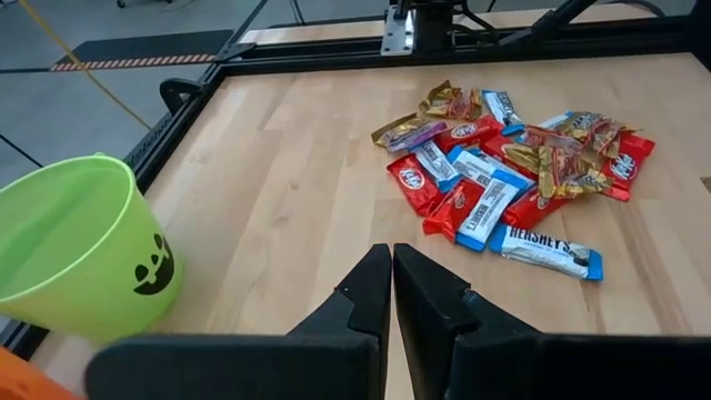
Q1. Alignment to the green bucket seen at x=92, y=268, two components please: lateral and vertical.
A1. 20.2 cm to the left and 7.6 cm down

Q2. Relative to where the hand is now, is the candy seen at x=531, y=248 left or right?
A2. Right

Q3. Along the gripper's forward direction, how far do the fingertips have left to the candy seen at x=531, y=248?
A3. 19.1 cm

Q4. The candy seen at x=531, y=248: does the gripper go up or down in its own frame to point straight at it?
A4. Down

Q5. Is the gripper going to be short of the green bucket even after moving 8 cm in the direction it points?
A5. Yes

